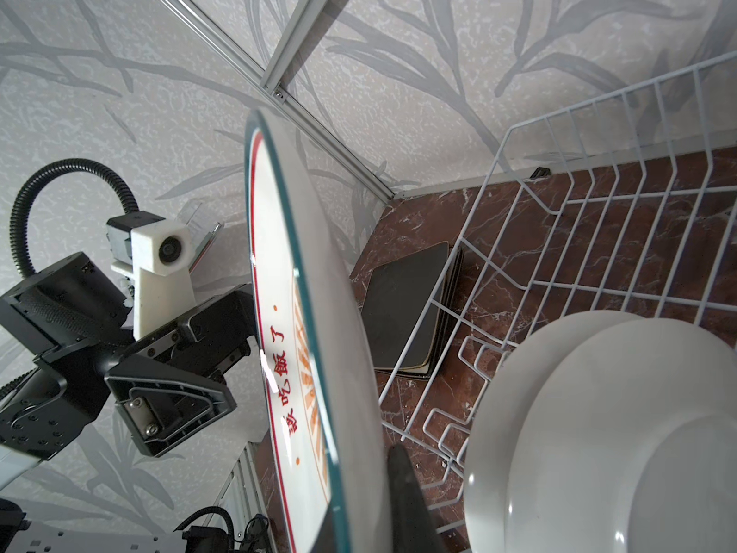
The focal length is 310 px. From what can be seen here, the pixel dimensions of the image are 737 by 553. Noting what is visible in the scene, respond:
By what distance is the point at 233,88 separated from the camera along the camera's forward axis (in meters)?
0.711

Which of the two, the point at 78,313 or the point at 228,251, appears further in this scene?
the point at 228,251

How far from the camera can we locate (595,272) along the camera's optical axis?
0.354m

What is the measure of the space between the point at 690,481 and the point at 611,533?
0.157 ft

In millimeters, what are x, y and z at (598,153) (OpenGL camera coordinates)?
(325, 162, -437)

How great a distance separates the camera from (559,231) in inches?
16.35

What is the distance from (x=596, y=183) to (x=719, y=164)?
11.1 centimetres

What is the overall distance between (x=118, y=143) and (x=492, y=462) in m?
0.801

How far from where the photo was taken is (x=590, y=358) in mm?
166

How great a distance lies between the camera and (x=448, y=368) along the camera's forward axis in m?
0.446

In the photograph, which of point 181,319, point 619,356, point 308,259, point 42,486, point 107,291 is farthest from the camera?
point 42,486

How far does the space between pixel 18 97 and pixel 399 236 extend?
2.413 feet

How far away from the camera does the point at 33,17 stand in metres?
0.554

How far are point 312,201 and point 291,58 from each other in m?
0.625

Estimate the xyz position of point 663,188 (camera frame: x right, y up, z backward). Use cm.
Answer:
(32.7, 9.2, -34.2)

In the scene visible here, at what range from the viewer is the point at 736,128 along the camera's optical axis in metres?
0.320

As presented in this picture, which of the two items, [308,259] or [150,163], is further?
[150,163]

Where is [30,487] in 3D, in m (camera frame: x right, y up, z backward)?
(-0.662, -0.387, -0.616)

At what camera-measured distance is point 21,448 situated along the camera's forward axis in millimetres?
266

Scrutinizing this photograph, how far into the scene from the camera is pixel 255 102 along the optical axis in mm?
736

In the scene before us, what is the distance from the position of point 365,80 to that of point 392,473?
633 millimetres

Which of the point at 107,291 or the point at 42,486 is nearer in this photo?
the point at 107,291

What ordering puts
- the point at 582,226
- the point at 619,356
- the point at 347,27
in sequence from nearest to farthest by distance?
the point at 619,356
the point at 582,226
the point at 347,27
